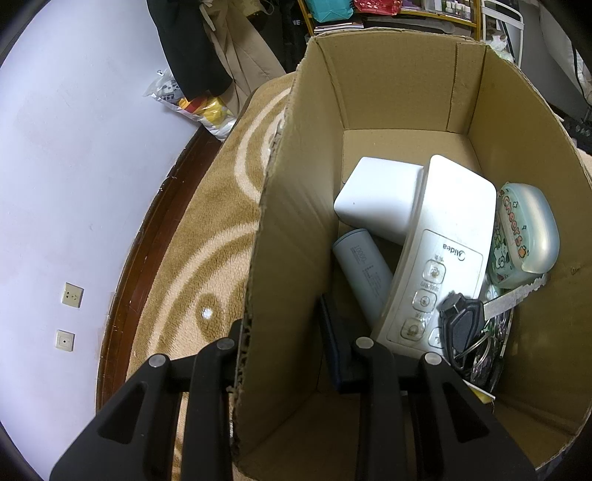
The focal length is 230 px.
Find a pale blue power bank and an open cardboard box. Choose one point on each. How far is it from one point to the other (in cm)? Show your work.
Pale blue power bank: pixel (361, 274), depth ~ 12.8 cm
Open cardboard box: pixel (400, 85), depth ~ 14.2 cm
Difference in the image plane ~ 15.7 cm
Depth difference = 14.2 - 12.8 = 1.4 cm
Straight-line distance = sqrt(difference in the image plane**2 + depth difference**2) = sqrt(15.7**2 + 1.4**2) = 15.8 cm
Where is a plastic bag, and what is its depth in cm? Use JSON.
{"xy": [196, 107], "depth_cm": 75.1}
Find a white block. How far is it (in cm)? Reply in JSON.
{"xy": [377, 196], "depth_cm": 13.6}
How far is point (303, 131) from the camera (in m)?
0.101
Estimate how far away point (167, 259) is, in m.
0.242
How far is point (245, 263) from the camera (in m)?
0.202
